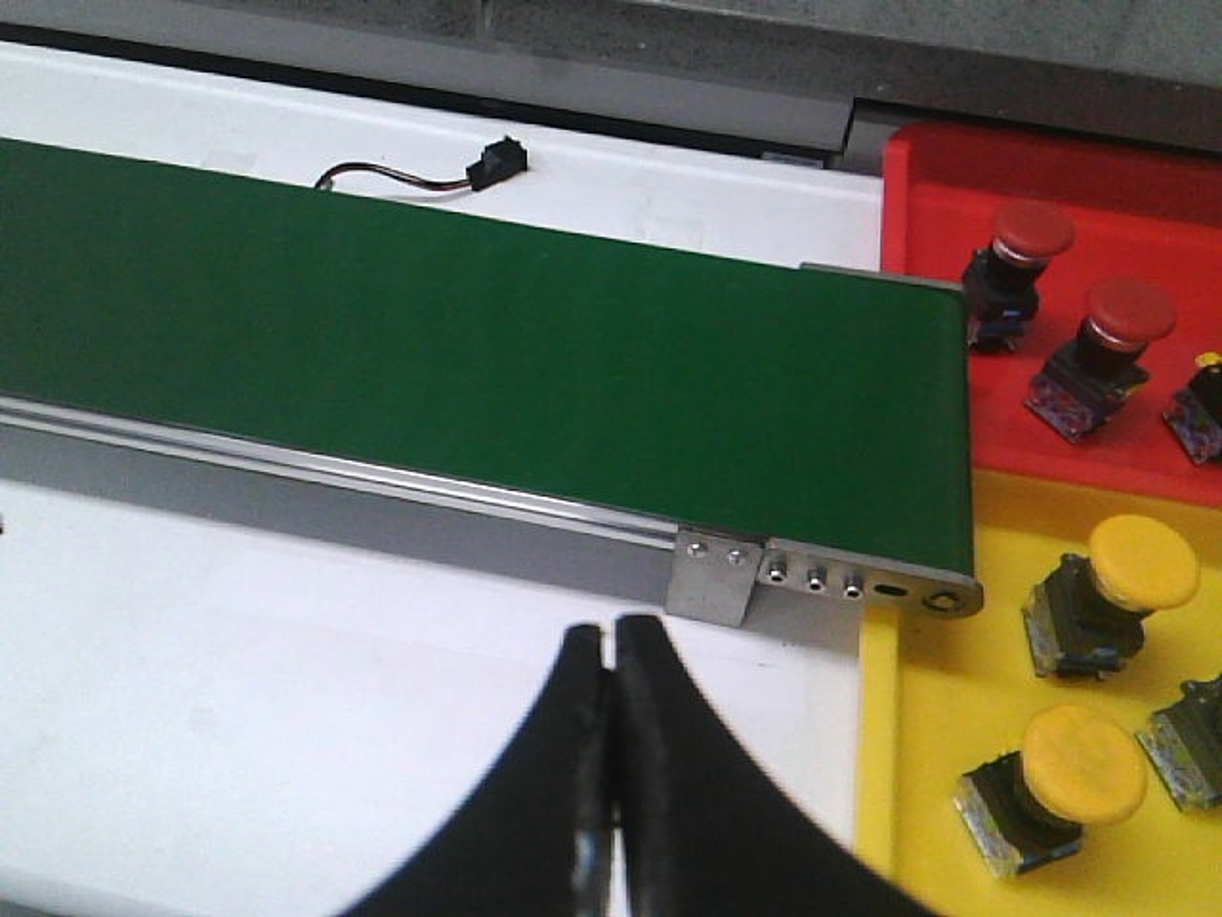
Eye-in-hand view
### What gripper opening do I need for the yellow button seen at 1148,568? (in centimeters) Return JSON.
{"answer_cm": 3.7}

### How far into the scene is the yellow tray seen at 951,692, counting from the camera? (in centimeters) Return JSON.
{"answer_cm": 39.1}

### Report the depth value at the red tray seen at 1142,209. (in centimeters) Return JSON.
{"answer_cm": 56.6}

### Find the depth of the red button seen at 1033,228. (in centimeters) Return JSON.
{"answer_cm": 44.7}

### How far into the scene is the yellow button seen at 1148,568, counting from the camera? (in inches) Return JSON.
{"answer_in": 13.4}

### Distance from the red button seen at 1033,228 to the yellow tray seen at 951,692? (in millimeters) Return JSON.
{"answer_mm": 220}

